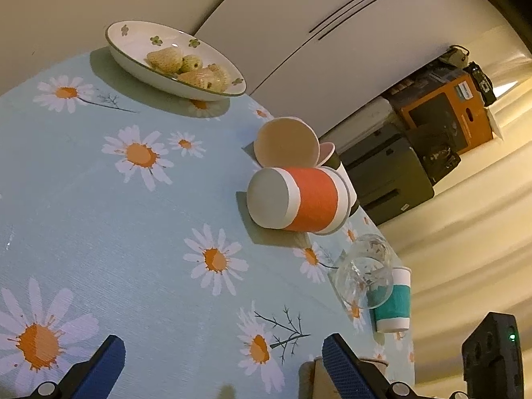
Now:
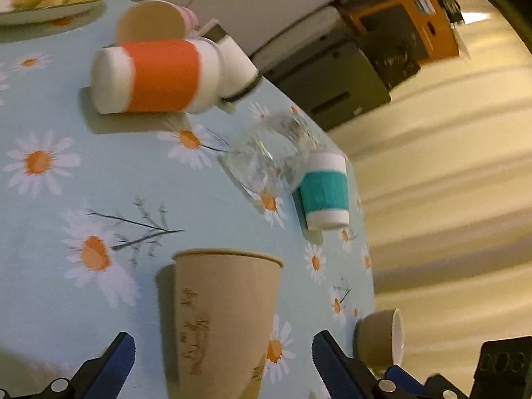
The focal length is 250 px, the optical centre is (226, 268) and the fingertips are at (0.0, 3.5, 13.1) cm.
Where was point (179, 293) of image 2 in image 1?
[321, 389]
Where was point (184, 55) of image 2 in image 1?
[328, 189]
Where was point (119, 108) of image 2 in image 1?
[279, 226]
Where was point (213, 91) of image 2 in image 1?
[340, 221]
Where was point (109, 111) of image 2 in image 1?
[270, 226]
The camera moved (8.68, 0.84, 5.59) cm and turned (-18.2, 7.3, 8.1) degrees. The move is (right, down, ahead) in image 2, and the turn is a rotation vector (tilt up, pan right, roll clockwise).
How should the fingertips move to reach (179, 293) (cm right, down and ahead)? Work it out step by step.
In image 1: (321, 389)
Lens distortion: too large to triangulate
Depth by eye ≈ 13.9 cm
Right of the camera = (x - centre x) · depth / focal length = (179 - 226) · 13.9 / 250 = -2.6 cm
Down from the camera = (y - centre y) · depth / focal length = (293 - 268) · 13.9 / 250 = 1.4 cm
Offset = (right, down, depth) - fingertips = (-2.6, 1.4, 13.9) - (0.0, 3.5, 13.1) = (-2.6, -2.1, 0.8) cm
Between the fingers? maybe
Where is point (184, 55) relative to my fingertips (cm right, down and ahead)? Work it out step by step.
In image 1: (328, 189)
Lens distortion: too large to triangulate
Depth by eye ≈ 13.3 cm
Right of the camera ≈ -3.1 cm
Down from the camera ≈ -15.8 cm
Offset = (right, down, depth) - fingertips = (-3.1, -15.8, 13.3) - (0.0, 3.5, 13.1) = (-3.1, -19.3, 0.2) cm
Between the fingers? no
